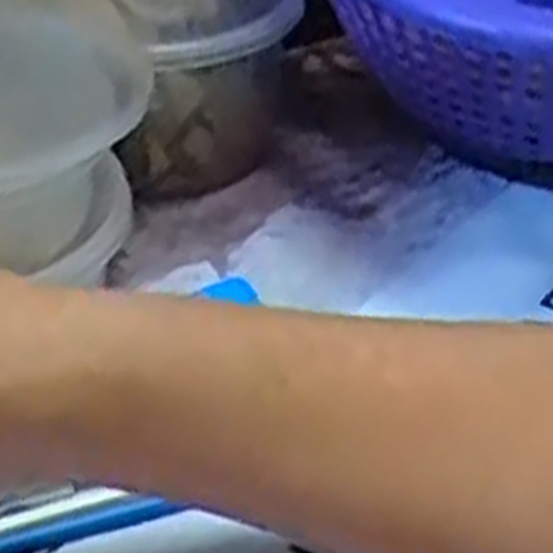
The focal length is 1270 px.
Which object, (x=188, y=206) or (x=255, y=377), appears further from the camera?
(x=188, y=206)

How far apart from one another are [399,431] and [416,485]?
0.012m

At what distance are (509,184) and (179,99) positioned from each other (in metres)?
0.130

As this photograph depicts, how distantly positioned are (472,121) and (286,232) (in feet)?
0.261

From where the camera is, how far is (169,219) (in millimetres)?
473

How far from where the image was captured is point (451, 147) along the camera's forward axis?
509 mm

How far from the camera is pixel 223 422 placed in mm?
257

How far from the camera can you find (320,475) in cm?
26.7

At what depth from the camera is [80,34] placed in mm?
442

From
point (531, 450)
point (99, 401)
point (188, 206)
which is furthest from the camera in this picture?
point (188, 206)

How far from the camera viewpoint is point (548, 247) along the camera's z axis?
459 millimetres

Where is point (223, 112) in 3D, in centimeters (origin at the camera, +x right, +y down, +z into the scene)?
(-1.9, -5.9, 46.8)

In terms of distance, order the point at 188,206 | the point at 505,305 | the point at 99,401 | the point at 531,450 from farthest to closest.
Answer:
1. the point at 188,206
2. the point at 505,305
3. the point at 531,450
4. the point at 99,401

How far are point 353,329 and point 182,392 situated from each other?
0.048 metres

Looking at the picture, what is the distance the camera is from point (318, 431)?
0.873 ft

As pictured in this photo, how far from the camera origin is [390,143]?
1.765ft

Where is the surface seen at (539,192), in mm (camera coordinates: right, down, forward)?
(101, -33, 486)

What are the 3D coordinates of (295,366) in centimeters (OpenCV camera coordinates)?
(0.4, 1.9, 26.7)

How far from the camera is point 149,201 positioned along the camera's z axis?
18.84 inches

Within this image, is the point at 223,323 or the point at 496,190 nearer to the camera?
the point at 223,323

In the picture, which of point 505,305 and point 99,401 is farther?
point 505,305

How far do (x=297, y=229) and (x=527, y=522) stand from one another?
0.680 feet
